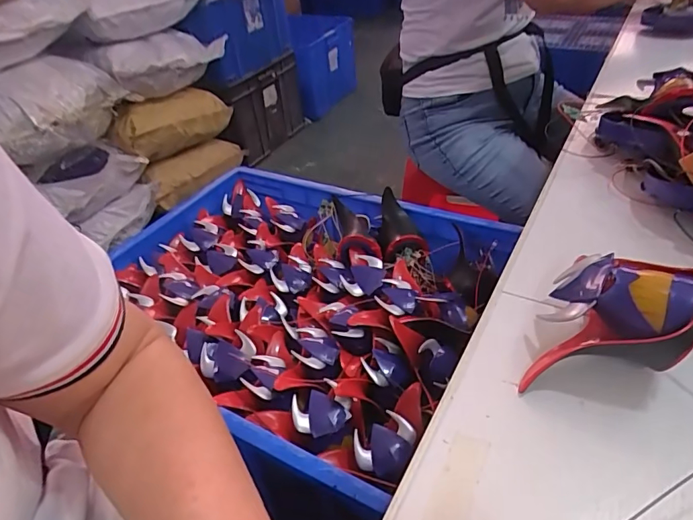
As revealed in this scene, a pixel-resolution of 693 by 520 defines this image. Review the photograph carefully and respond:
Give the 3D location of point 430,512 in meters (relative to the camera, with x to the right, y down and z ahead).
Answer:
(0.042, 0.126, 0.237)

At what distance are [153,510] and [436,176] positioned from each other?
0.835 meters

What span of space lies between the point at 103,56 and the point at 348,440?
1515 millimetres

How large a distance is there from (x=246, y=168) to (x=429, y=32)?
42.4 cm

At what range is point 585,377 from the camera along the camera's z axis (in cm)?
28.3

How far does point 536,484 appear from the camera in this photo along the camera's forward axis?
0.241 metres

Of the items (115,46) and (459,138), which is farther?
(115,46)

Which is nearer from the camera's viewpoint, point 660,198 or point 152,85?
point 660,198

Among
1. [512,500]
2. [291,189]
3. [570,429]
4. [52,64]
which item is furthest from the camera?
[52,64]

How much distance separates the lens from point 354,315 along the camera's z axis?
21.81 inches

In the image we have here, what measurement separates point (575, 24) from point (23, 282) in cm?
228.1

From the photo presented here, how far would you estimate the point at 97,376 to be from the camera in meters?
0.263

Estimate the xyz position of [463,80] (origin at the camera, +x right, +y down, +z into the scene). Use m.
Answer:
(0.217, -0.333, 0.886)

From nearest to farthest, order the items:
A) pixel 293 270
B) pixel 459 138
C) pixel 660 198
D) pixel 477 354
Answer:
1. pixel 477 354
2. pixel 660 198
3. pixel 293 270
4. pixel 459 138

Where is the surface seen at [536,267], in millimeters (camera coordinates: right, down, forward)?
(144, 6, 358)

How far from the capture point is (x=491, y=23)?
2.827 feet

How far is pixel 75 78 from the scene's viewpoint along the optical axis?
4.432ft

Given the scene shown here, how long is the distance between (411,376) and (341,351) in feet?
0.274

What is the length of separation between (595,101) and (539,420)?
38.3 centimetres

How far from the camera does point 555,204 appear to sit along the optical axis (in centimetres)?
41.9

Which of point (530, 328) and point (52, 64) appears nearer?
point (530, 328)

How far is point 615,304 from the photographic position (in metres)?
0.271

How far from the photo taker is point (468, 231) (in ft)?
2.157
